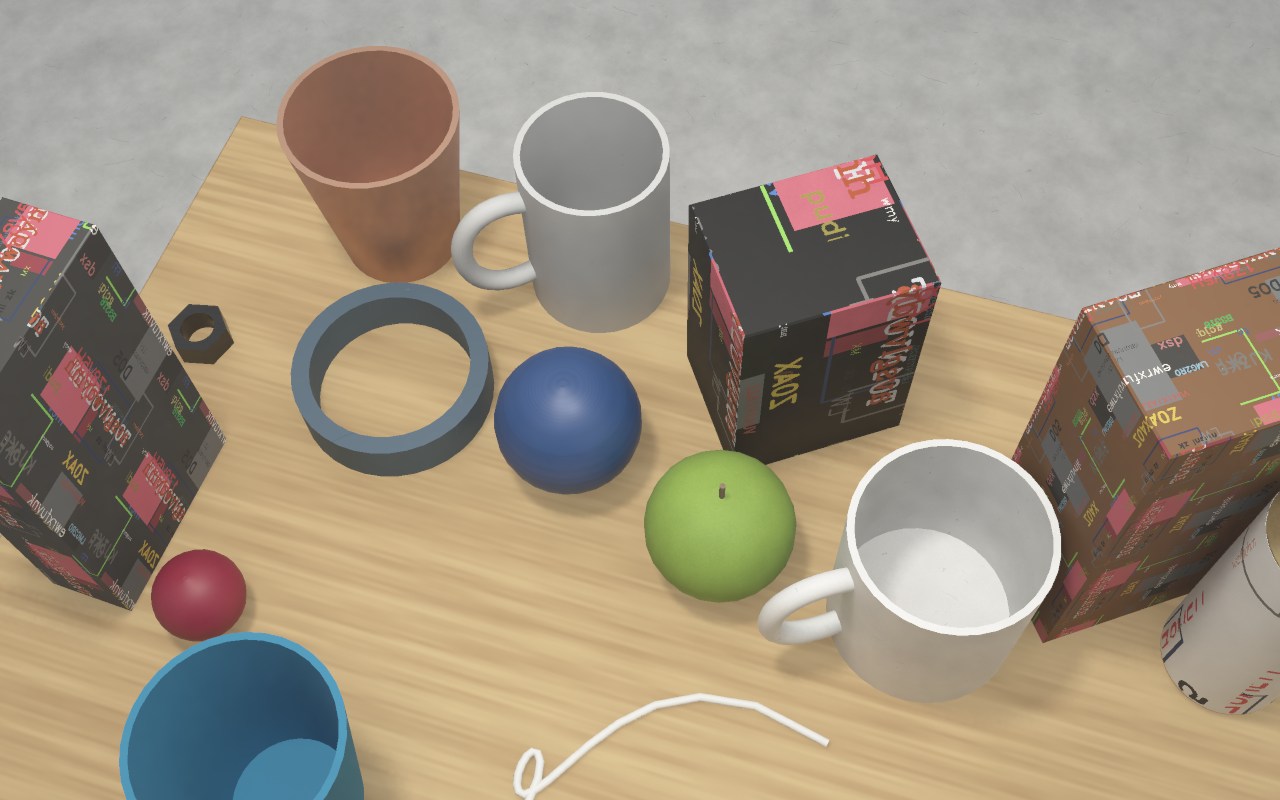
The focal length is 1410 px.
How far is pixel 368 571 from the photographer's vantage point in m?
0.640

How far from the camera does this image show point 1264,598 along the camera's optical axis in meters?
0.511

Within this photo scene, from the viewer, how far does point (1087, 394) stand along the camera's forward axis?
502 millimetres

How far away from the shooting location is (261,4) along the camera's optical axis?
5.865 ft

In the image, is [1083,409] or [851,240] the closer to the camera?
[1083,409]

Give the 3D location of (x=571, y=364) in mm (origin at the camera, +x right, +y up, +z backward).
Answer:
(-30, 15, -615)

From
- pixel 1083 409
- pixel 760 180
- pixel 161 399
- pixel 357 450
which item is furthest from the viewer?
pixel 760 180

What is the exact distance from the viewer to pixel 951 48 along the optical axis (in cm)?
172.7

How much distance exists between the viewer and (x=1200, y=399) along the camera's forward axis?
467mm

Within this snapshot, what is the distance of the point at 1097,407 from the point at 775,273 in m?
0.137

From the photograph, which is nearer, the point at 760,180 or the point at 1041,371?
the point at 1041,371

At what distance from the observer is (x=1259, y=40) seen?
172.2 cm

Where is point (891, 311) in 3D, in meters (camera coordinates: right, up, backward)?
(0.101, 0.036, -0.570)

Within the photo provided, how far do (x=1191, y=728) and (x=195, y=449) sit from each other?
45.5 centimetres

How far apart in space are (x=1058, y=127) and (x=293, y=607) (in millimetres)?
1287

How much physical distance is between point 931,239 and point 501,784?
1.125 meters

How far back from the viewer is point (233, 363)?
695 millimetres

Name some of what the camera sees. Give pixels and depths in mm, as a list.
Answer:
- nut [195,322]: 699 mm
